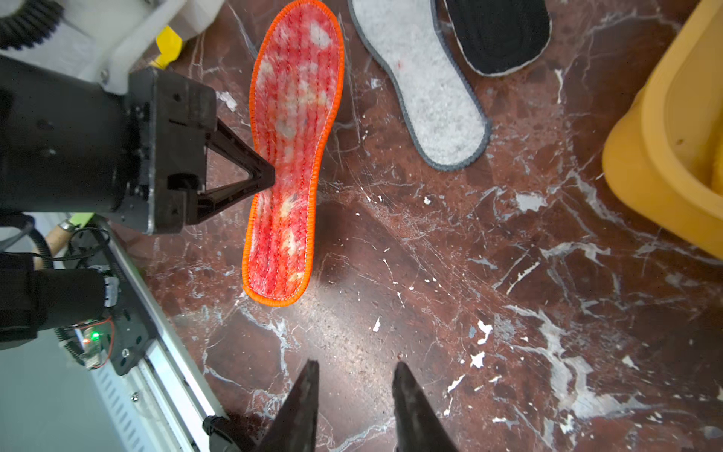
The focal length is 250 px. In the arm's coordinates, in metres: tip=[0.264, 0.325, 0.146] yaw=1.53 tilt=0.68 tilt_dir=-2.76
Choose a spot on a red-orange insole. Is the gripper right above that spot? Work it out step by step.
Red-orange insole: at (293, 156)
Where the gripper would land: (403, 313)
Gap right in the image ≈ -0.080 m
Gap up in the image ≈ 0.122 m
Image right, in the arm's axes = (cos(yaw), sin(yaw)) = (cos(1.53), sin(1.53)) = (0.041, 0.999)
Image up, in the arm's axes = (-sin(yaw), cos(yaw)) = (-0.999, 0.041)
Move = gap right * image right + gap up * image up = -0.080 * (0.041, 0.999) + 0.122 * (-0.999, 0.041) = (-0.125, -0.075) m
Goal = tip + move = (0.264, 0.325) + (-0.125, -0.075) = (0.139, 0.250) m
Distance to move = sqrt((-0.125)^2 + (-0.075)^2) = 0.146 m
Lined up (within 0.02 m)? 0.146 >= 0.02, so no
